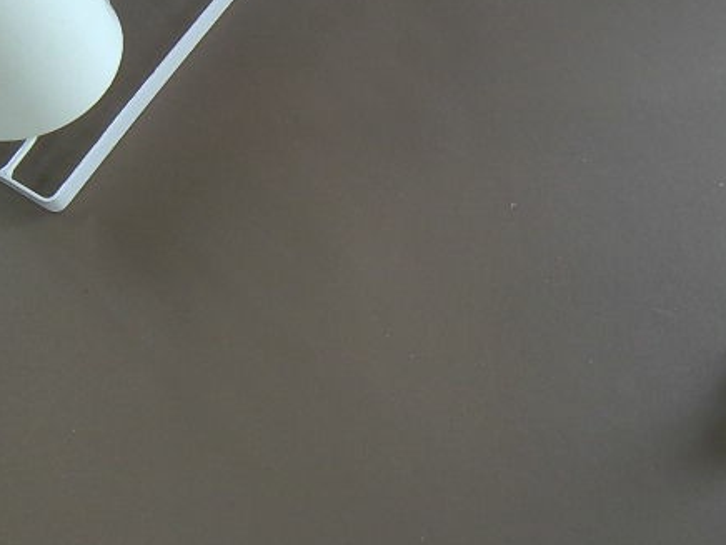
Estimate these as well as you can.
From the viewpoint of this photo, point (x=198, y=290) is 35.6 cm away.
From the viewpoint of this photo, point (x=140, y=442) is 33.7 cm away.
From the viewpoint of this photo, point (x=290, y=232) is 36.7 cm away.
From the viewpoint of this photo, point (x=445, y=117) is 39.1 cm away.
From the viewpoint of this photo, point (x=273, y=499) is 33.6 cm away.
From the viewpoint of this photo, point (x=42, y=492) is 32.8 cm away.
